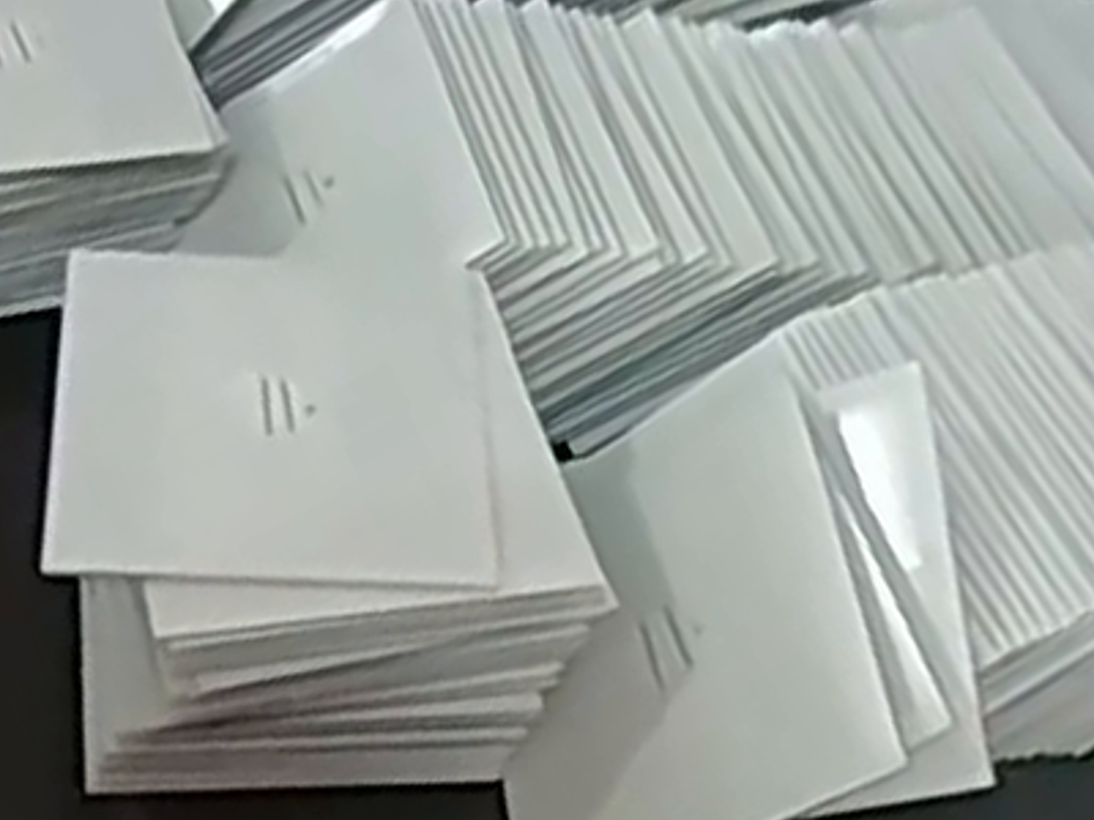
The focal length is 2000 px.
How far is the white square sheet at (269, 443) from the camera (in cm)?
42.3
